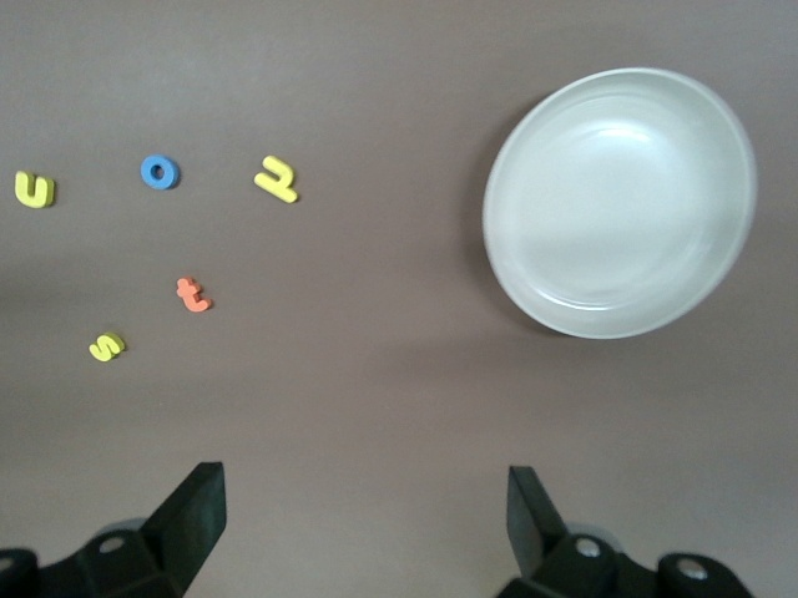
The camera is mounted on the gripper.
The real-world width of the beige plate is close to 20.1 cm.
The depth of the beige plate is 37.2 cm.
